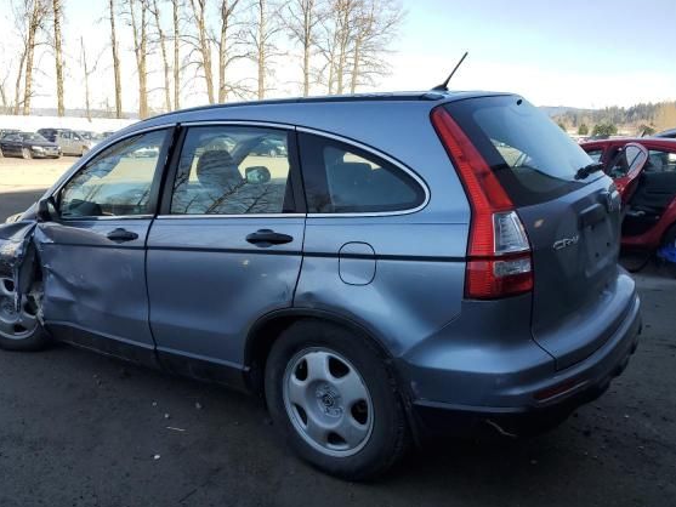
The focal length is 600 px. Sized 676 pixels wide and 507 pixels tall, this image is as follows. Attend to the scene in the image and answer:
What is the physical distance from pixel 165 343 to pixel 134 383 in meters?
0.82

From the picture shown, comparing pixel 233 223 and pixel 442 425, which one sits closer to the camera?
pixel 442 425

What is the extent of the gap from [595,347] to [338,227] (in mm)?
1214

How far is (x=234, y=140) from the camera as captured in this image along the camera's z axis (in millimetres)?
3070

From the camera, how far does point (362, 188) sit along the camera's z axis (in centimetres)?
258

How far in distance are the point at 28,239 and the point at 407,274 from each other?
2.82 metres

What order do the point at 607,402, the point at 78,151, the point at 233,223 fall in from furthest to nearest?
the point at 78,151
the point at 607,402
the point at 233,223

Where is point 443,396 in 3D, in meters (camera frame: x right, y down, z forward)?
(0.41, 0.56, 2.35)

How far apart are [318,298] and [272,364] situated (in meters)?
0.53

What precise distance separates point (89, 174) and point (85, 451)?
5.51 feet

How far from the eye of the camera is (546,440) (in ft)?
10.3

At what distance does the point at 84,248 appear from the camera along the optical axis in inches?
140

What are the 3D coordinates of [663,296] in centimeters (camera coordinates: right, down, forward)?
(317, 42, 589)

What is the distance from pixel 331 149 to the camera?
8.80 feet

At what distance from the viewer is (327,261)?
2.55 meters

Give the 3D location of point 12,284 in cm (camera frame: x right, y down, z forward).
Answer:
(-234, 22, 425)

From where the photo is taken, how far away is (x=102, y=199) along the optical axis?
11.7 ft

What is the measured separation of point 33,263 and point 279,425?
2.18 m

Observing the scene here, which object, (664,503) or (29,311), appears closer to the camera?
(664,503)

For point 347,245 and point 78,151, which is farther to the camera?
point 78,151

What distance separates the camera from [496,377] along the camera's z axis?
225 centimetres

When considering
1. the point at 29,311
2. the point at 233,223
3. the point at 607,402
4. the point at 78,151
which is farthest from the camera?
the point at 78,151

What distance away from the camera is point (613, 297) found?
9.64ft
